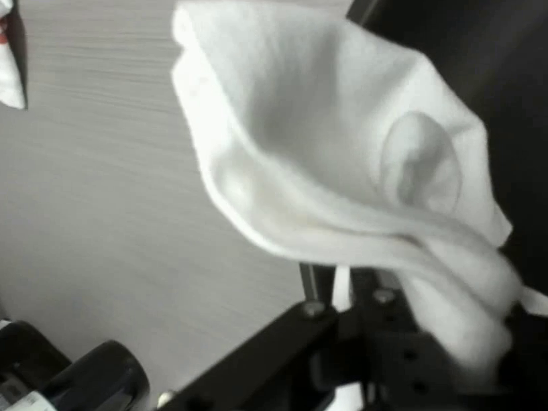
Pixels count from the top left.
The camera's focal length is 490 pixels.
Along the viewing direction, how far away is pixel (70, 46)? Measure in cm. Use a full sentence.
Pixel (70, 46) has a depth from the camera of 36.4 cm.
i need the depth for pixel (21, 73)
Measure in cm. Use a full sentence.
In this image, the depth of pixel (21, 73) is roughly 42.8 cm.
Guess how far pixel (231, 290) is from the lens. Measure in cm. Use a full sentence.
The camera is separated from pixel (231, 290) by 36.4 cm.
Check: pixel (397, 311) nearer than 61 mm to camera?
no
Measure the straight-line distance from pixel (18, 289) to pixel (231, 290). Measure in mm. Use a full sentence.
In the real scene, pixel (18, 289) and pixel (231, 290) are separated by 481 mm, point to point.
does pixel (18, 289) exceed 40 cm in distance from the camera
yes
